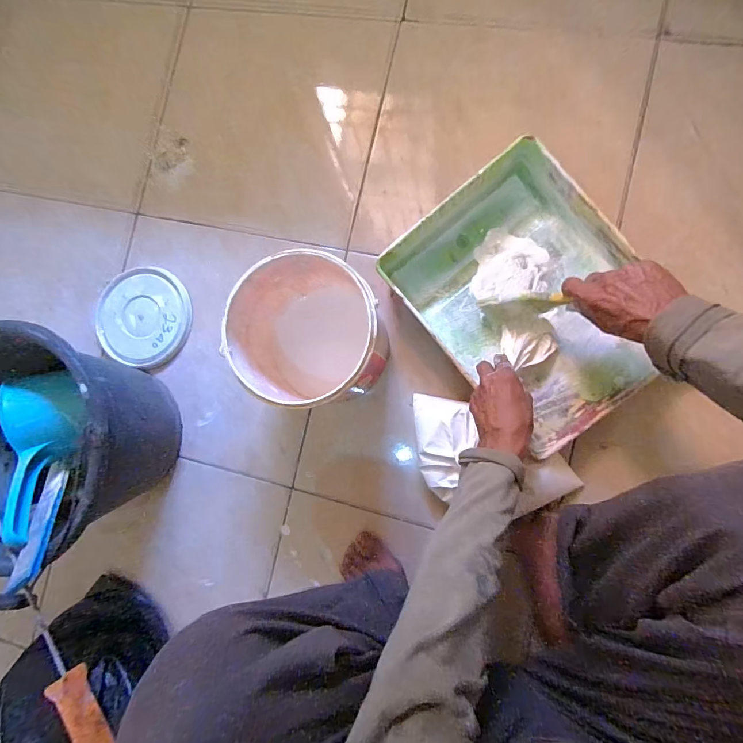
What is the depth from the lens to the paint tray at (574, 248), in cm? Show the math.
Edges: (450, 195), (622, 402)
Physical size across the line of sight ≈ 38.1 cm
Apparent size = √((622 - 450)² + (402 - 195)²) = 269 px
Focal length ≈ 390 px
Depth = focal length × physical size / apparent size = 390 × 38.1 / 269 = 55.2 cm
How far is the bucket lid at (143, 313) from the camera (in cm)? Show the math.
Edges: (144, 267), (144, 371)
Physical size across the line of sight ≈ 17.8 cm
Apparent size = 371 - 267 = 104 px
Depth = focal length × physical size / apparent size = 390 × 17.8 / 104 = 66.8 cm
